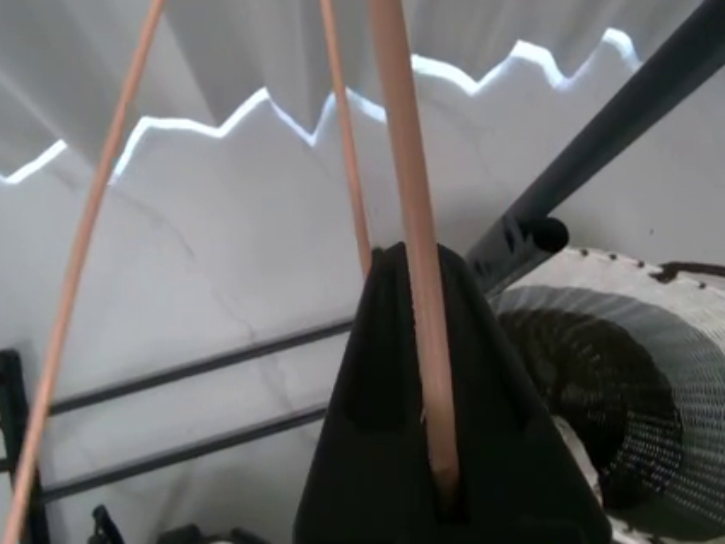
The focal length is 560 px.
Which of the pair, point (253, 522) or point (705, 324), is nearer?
point (705, 324)

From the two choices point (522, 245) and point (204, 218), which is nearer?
point (522, 245)

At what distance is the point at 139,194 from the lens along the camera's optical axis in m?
1.12

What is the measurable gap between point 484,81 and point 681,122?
456 millimetres

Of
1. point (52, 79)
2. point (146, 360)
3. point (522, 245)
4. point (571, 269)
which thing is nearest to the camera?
point (522, 245)

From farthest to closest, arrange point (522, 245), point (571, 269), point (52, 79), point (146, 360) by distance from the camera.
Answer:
point (146, 360) > point (52, 79) > point (571, 269) > point (522, 245)

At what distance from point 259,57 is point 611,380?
0.86m

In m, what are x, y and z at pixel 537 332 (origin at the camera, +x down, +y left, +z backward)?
(0.108, -0.310, -0.990)

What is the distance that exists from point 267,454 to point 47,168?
0.72 meters

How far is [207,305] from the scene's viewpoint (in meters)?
1.09

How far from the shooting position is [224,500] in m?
1.01

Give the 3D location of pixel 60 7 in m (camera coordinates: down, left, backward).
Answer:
(-0.374, 0.427, -0.783)

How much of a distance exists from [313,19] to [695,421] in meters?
0.88

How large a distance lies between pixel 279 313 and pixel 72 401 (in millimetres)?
412

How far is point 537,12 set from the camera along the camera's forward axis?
108.2 cm

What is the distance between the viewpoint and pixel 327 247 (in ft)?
3.71

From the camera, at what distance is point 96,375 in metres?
1.05

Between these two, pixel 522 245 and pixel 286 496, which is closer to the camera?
pixel 522 245

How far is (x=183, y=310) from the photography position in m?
1.09

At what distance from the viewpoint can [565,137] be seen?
121.9cm

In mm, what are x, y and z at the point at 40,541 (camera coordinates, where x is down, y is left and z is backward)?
(468, 561, -960)

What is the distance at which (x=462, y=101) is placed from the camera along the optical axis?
4.005 feet

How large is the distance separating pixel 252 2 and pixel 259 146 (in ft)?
1.11
